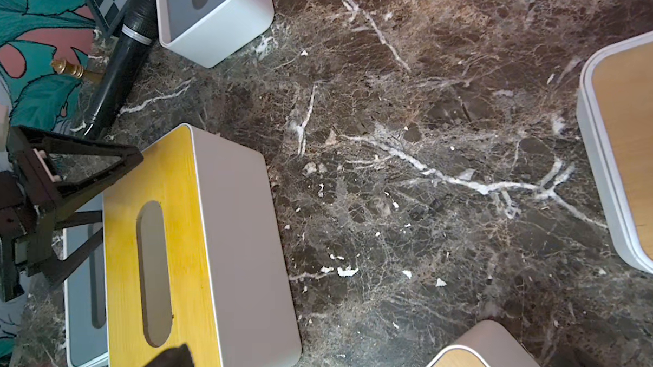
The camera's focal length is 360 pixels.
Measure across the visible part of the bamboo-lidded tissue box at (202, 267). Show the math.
Real size: about 15.5 cm
Edge pixels: (106, 272), (284, 263)
Size in the image = sqrt((284 - 106)^2 + (272 - 263)^2) = 178 px
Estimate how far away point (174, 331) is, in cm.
27.7
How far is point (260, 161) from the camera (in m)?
0.39
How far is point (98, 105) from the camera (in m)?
0.51
